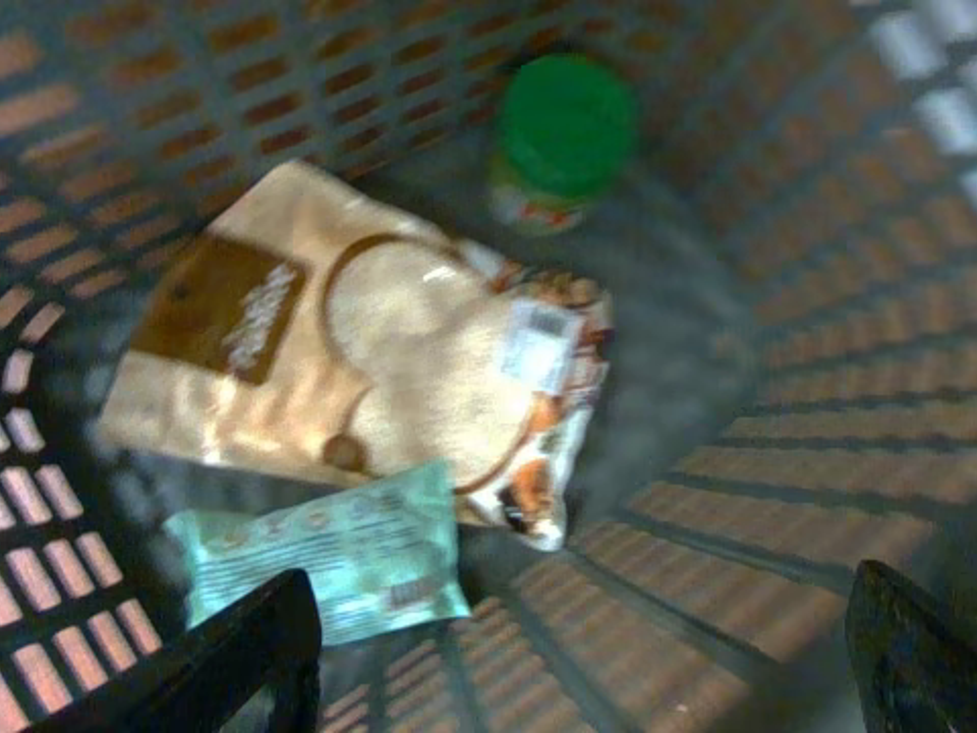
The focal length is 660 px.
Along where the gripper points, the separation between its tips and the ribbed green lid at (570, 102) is 27.9 cm.
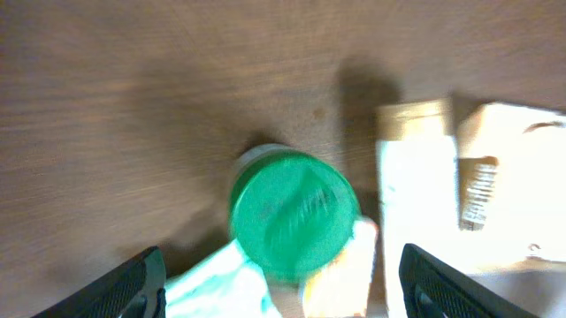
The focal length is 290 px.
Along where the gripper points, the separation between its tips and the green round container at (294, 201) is 4.7 cm.
